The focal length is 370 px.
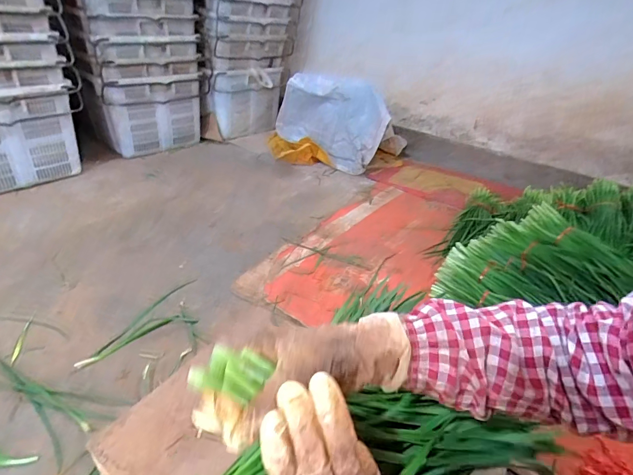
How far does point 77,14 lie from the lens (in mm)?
1315

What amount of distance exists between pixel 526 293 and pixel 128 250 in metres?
1.098

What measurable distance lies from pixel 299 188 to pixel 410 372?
1248 millimetres

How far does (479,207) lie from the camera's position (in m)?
1.311

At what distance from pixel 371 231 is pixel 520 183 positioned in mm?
773

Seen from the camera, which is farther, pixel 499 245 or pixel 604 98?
pixel 604 98

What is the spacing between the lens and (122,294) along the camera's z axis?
0.945m

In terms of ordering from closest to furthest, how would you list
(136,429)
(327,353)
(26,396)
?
(327,353), (136,429), (26,396)

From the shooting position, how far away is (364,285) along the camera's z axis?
3.402 ft

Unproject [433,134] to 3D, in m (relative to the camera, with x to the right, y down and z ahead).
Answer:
(0.568, -0.498, 1.807)

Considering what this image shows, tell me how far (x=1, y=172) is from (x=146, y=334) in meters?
0.923

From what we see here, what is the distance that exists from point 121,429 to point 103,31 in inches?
56.32

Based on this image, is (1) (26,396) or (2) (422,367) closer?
(2) (422,367)

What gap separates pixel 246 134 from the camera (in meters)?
1.945

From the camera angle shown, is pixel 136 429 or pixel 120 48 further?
pixel 120 48

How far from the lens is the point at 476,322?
1.006 feet

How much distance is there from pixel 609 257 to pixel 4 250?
5.250ft

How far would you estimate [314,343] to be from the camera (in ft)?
0.915

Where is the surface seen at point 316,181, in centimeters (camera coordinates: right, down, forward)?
(0.1, -23.4, 156.3)

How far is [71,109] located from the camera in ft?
4.442

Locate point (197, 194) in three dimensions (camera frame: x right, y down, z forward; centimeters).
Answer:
(-44.1, -15.8, 137.5)

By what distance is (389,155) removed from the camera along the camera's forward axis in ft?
5.939

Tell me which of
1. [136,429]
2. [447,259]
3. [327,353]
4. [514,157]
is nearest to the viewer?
[327,353]
